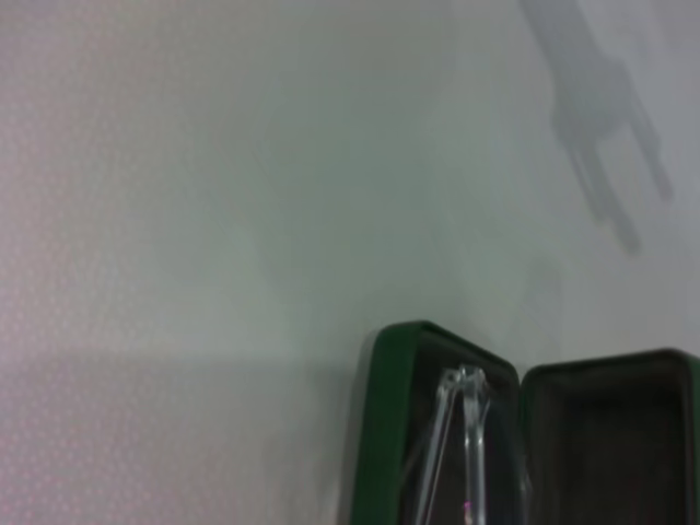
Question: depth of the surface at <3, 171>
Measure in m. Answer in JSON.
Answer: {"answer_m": 0.142}

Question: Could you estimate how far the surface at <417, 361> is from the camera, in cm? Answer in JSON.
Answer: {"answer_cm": 18.5}

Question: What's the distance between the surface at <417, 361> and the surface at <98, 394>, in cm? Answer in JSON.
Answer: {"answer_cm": 8.3}

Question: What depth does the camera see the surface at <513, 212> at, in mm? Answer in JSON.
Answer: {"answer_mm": 269}

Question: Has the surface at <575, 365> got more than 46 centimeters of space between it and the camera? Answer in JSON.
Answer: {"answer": false}

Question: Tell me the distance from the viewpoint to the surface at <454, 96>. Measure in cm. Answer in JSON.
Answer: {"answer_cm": 25.5}

